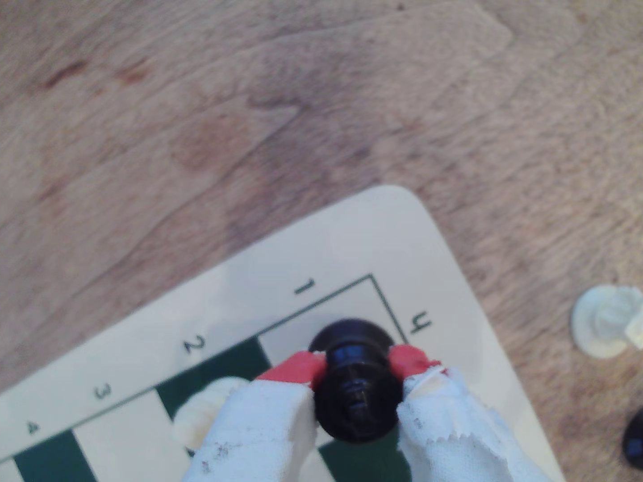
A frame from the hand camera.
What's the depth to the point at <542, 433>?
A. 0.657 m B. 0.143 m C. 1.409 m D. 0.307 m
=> B. 0.143 m
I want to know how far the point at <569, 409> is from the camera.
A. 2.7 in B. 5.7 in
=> B. 5.7 in
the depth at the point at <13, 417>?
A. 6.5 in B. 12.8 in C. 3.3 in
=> A. 6.5 in
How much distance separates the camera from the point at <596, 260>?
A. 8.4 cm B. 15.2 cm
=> B. 15.2 cm
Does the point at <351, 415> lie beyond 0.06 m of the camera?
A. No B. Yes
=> B. Yes
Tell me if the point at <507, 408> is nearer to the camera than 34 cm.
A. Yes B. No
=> A. Yes
